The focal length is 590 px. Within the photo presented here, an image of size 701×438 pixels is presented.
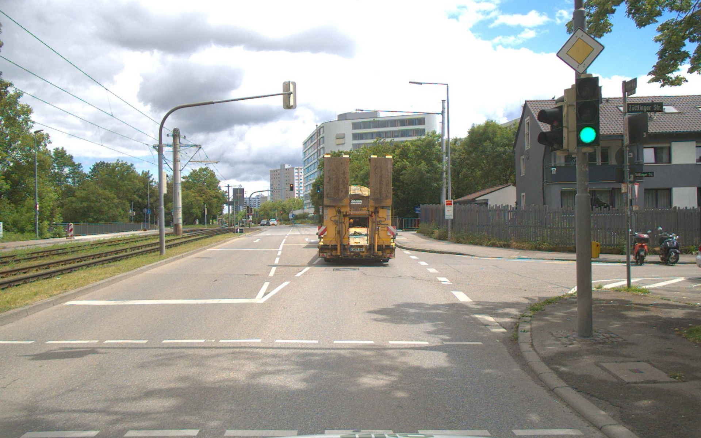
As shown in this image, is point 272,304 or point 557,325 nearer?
point 557,325

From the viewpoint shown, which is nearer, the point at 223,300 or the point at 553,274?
the point at 223,300

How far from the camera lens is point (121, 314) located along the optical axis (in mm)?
9249

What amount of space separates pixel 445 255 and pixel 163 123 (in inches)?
495

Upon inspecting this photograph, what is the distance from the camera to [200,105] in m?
22.5

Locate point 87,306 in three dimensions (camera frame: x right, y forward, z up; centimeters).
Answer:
(-462, 1011, -149)

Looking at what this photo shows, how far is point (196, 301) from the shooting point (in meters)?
10.7

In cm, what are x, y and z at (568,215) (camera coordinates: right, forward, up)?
(976, 2709, -2)

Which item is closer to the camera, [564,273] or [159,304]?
[159,304]

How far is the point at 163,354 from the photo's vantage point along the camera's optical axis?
21.4ft

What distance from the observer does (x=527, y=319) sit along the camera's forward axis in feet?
27.4

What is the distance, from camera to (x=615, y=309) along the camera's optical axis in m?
9.31

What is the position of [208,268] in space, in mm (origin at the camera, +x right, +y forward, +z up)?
(-4492, 17885, -1523)

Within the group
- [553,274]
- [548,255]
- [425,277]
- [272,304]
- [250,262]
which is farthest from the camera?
[548,255]

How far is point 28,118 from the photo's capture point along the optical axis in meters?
52.2

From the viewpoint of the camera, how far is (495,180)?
2109 inches

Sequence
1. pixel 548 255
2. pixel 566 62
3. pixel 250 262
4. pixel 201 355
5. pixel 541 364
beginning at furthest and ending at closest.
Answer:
pixel 548 255 > pixel 250 262 > pixel 566 62 > pixel 201 355 > pixel 541 364

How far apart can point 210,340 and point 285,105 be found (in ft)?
54.8

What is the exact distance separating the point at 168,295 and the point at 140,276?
4.00 m

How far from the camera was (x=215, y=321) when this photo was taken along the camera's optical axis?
28.6ft

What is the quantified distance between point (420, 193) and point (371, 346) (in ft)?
158

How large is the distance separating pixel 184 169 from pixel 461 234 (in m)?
27.2

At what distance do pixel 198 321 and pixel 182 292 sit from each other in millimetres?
3581
